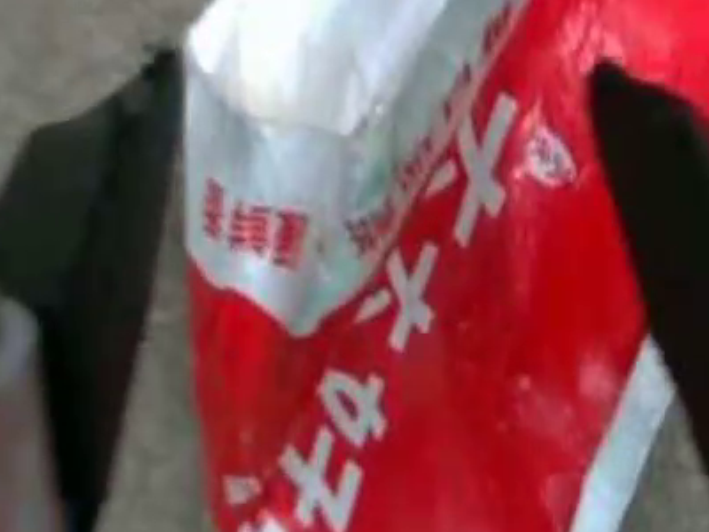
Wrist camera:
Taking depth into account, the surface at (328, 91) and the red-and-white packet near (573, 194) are 4.6 centimeters apart.
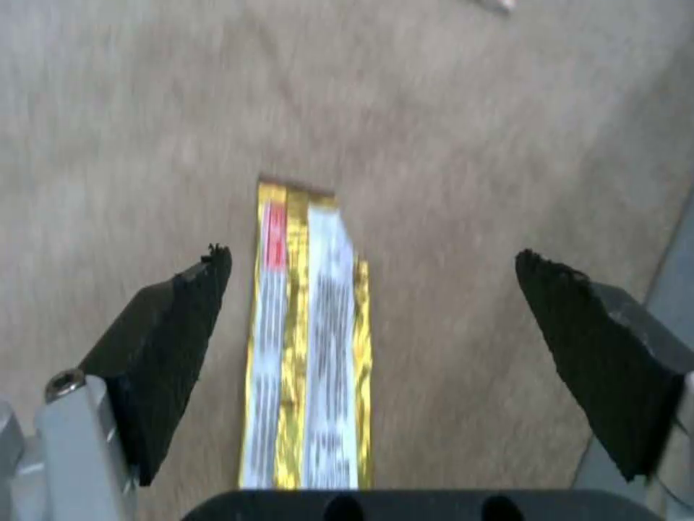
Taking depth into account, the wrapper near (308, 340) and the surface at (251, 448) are 5.1 centimeters apart.
